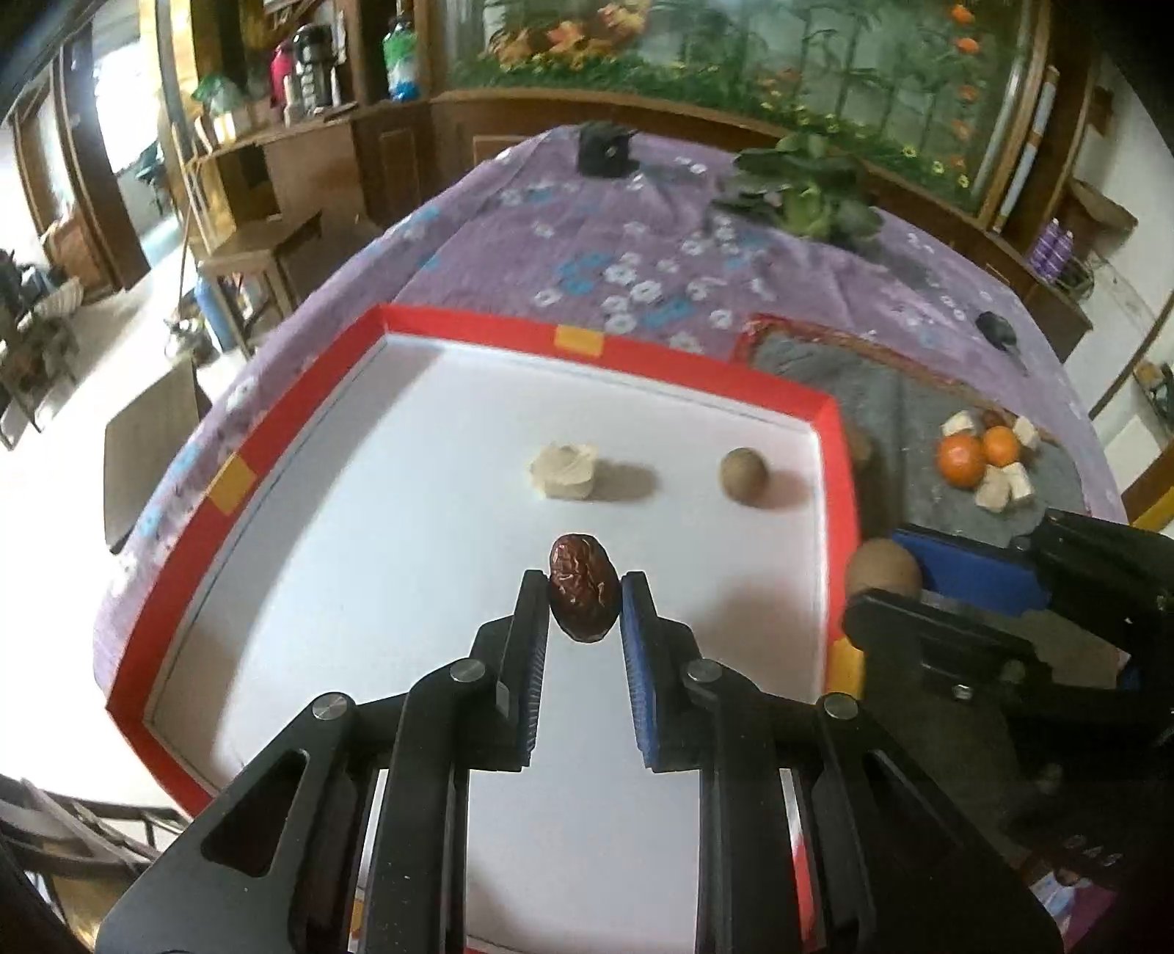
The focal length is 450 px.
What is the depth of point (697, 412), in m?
0.225
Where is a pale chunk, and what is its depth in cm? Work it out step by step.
Location: (563, 472)
Edge pixels: (529, 469), (596, 473)
Size in pixels = √((596 − 529)² + (473 − 469)²) = 67 px
True size ≈ 2.7 cm
Distance = focal length × true size / size in pixels = 450 × 2.7 / 67 = 18.1 cm
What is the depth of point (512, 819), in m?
0.116
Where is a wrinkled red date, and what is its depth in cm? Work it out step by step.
Location: (584, 596)
Edge pixels: (585, 534), (585, 643)
Size in pixels = 643 − 534 = 109 px
True size ≈ 3.0 cm
Distance = focal length × true size / size in pixels = 450 × 3.0 / 109 = 12.4 cm
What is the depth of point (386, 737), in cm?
6.6
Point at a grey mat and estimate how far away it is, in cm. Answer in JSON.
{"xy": [903, 419], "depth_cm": 24.2}
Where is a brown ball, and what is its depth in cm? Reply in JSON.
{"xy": [743, 478], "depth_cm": 18.0}
